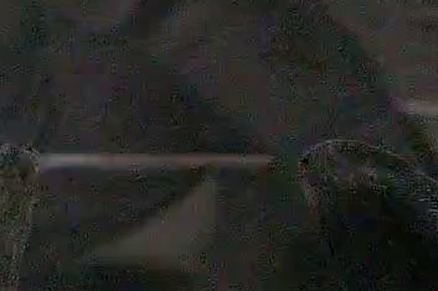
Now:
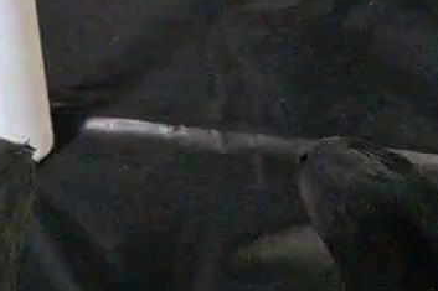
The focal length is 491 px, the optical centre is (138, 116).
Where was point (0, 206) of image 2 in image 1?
on the gripper
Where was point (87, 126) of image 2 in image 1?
out of view
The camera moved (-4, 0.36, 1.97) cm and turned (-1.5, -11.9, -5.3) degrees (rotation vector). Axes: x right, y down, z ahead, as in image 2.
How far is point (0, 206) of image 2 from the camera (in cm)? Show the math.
In image 1: it moves with the camera, so can't triangulate
Depth by eye ≈ 8.1 cm
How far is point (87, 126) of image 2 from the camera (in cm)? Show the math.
In image 1: out of view, so can't triangulate
Depth by eye ≈ 23.4 cm
